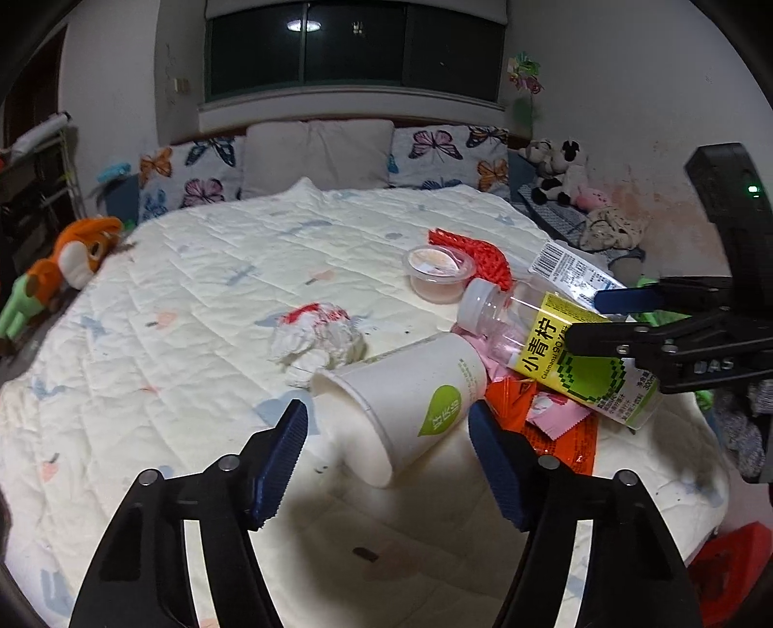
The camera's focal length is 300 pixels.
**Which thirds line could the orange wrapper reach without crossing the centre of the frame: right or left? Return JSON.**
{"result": "right"}

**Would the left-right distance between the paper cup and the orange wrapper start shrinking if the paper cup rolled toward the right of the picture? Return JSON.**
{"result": "yes"}

